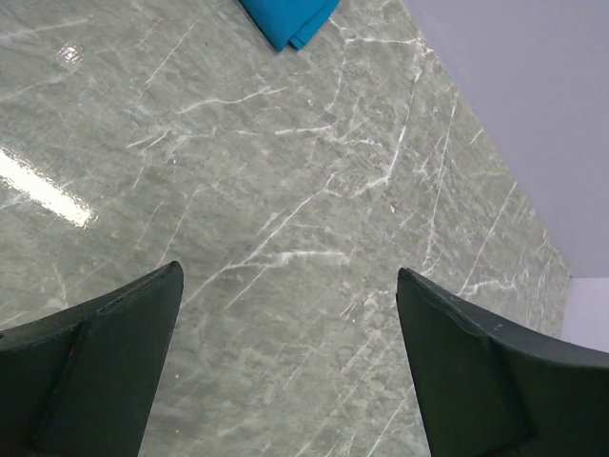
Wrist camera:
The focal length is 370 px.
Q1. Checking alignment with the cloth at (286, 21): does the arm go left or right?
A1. Left

